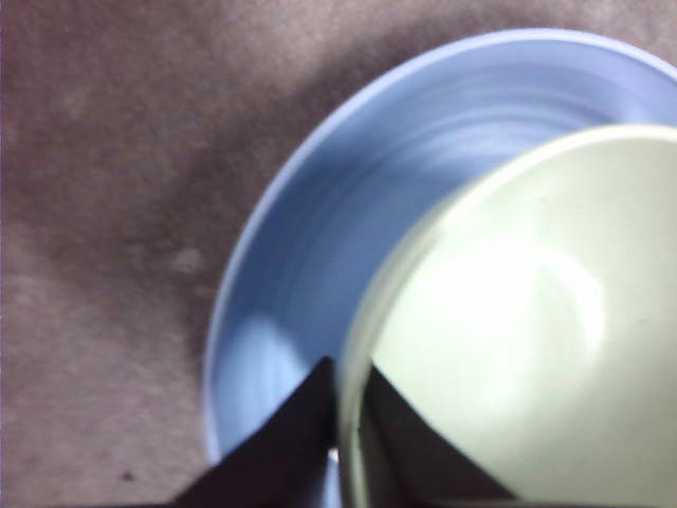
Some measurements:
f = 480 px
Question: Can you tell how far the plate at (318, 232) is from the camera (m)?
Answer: 0.145 m

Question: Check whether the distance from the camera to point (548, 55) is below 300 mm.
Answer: yes

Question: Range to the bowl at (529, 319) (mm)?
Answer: 163 mm

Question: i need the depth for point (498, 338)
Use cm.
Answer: 16.1 cm

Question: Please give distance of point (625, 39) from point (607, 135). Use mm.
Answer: 86 mm

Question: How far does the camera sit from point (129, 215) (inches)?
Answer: 5.6 in

